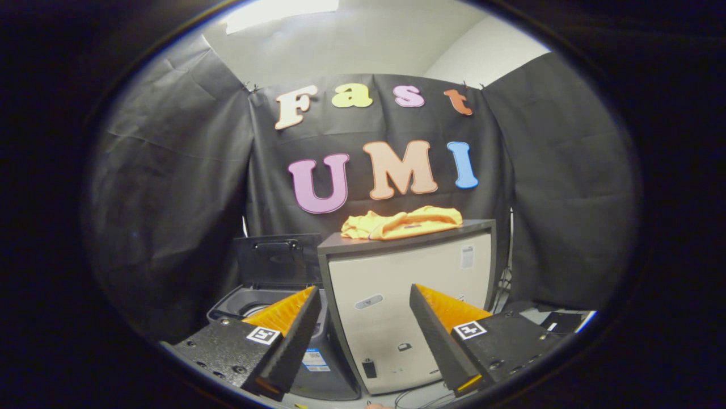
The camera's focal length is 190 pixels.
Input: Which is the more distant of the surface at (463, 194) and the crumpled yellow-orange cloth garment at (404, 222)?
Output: surface at (463, 194)
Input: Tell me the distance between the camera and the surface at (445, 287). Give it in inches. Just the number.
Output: 13.6
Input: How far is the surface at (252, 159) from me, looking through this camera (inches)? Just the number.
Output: 31.5
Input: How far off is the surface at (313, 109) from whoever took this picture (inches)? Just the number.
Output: 32.3
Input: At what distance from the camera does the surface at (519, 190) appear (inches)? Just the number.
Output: 33.8
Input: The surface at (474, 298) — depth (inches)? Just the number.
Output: 14.0
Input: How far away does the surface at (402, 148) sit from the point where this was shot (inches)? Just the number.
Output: 32.1
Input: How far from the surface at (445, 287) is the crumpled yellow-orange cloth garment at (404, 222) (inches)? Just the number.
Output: 7.5
